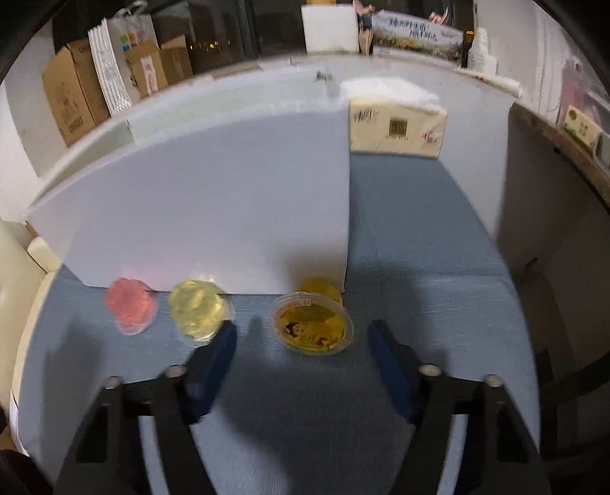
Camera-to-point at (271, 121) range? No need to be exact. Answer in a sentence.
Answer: The point at (271, 121) sits about 66 millimetres away.
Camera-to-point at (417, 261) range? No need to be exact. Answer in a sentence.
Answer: The point at (417, 261) sits about 167 millimetres away.
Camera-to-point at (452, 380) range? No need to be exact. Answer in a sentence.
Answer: The point at (452, 380) sits about 66 millimetres away.
